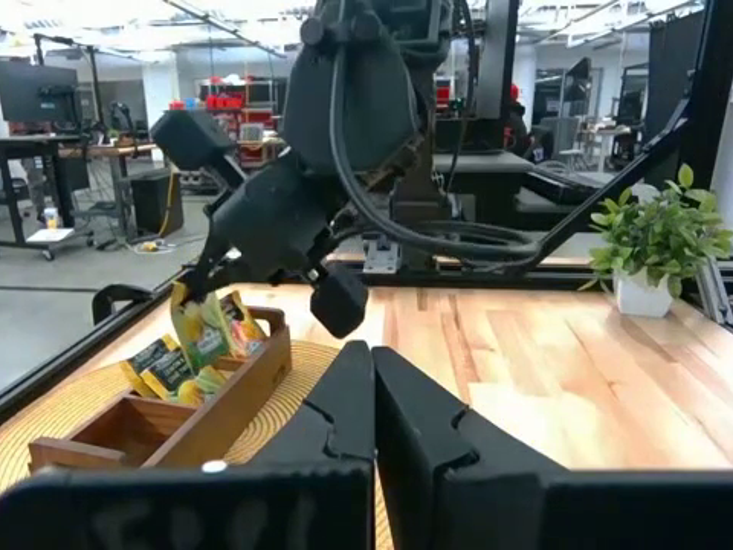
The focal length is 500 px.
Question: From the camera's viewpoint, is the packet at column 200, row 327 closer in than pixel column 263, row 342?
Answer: Yes.

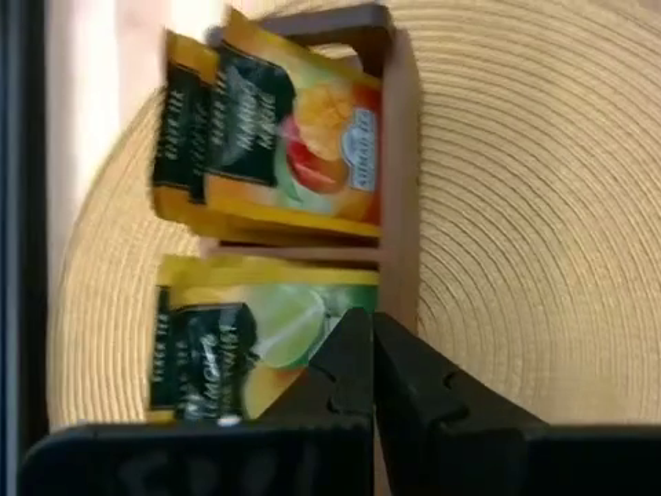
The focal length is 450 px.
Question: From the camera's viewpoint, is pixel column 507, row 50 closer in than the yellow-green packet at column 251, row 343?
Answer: No.

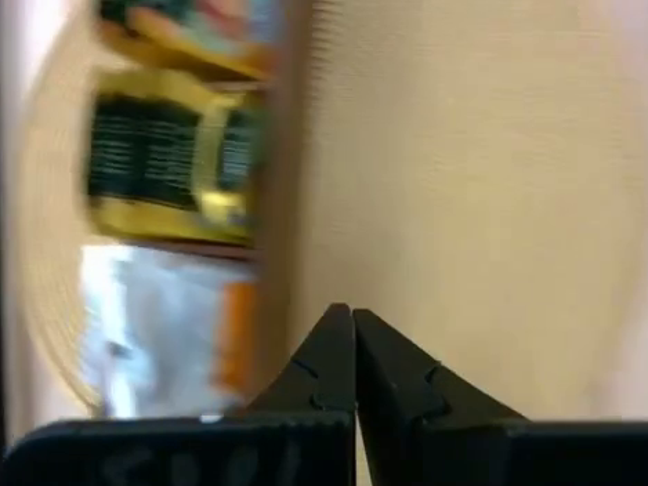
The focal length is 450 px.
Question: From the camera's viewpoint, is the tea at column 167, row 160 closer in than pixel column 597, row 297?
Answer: Yes.

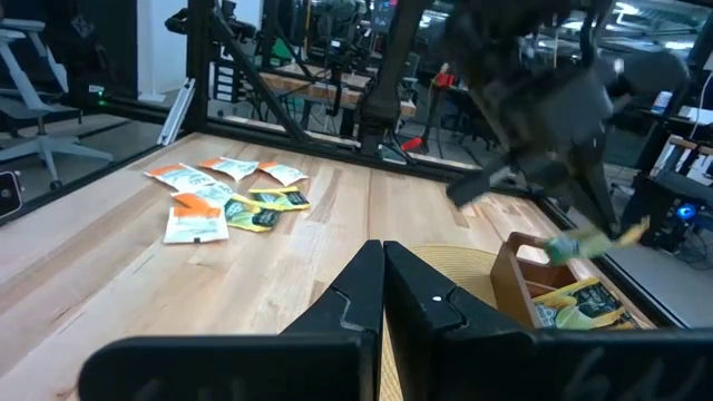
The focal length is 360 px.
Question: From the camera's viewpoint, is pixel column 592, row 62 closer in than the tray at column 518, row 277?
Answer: Yes.

